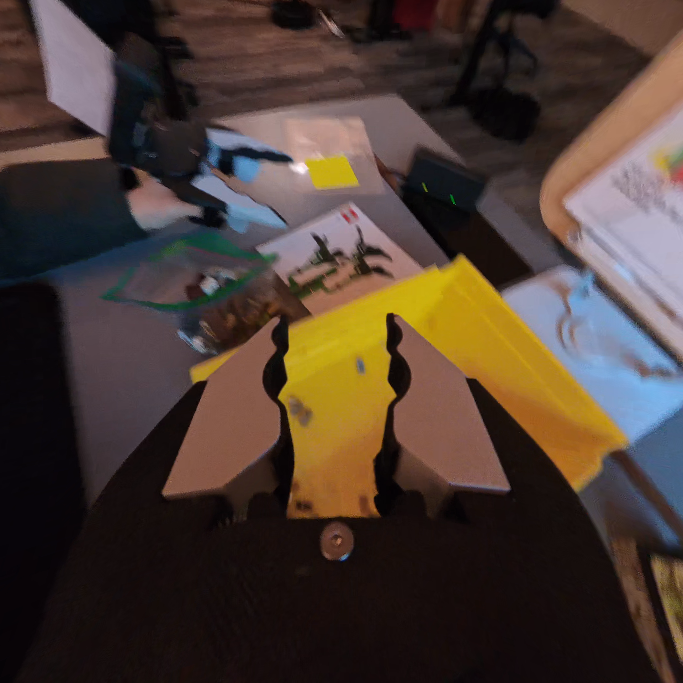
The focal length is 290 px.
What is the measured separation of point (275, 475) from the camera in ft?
0.239

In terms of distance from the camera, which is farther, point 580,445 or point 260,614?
point 580,445

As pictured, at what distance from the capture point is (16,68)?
170.1 centimetres

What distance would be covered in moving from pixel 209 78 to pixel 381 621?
268.5cm

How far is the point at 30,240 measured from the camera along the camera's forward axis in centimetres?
32.8

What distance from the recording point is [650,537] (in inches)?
11.46

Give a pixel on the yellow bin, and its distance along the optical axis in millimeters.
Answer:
(480, 351), 322 millimeters

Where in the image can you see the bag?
(207, 284)

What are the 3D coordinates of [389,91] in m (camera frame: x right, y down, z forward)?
(0.341, -1.784, 2.043)

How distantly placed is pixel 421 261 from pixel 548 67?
3528 millimetres

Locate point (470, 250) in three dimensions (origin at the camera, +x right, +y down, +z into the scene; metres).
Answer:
(0.201, -0.141, 0.447)

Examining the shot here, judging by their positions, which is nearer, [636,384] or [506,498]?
[506,498]

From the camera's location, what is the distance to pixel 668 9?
2.865 m

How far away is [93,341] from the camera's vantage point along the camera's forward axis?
1.066ft

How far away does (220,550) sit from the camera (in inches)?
1.93

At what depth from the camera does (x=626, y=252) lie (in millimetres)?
252

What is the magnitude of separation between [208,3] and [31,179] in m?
3.436

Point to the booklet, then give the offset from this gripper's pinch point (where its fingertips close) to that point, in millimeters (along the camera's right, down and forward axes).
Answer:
[332,251], offset (-11, -118, 264)

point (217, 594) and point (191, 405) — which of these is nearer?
point (217, 594)

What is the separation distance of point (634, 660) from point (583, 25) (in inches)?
207.35
